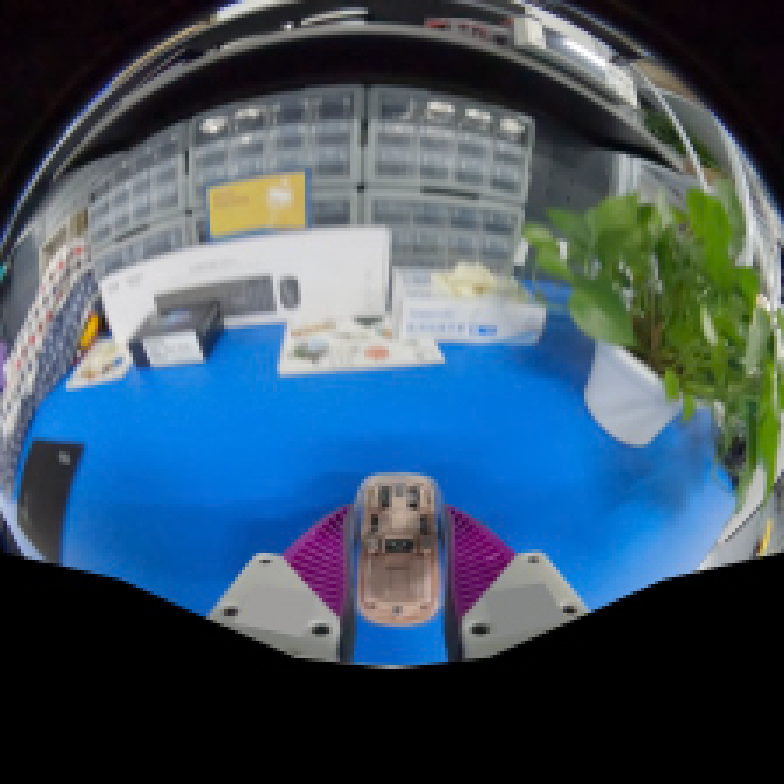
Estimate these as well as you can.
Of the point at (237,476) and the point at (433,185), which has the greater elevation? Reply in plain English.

Of the point at (237,476) and the point at (433,185), the point at (433,185) is higher.

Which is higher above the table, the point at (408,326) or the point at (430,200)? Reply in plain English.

The one that's higher is the point at (430,200).

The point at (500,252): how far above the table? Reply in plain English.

Measured up from the table, the point at (500,252) is at 0.101 m.

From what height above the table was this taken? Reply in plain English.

The lens's height over the table is 0.226 m.

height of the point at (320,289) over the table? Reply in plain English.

Relative to the table, the height of the point at (320,289) is 0.053 m.

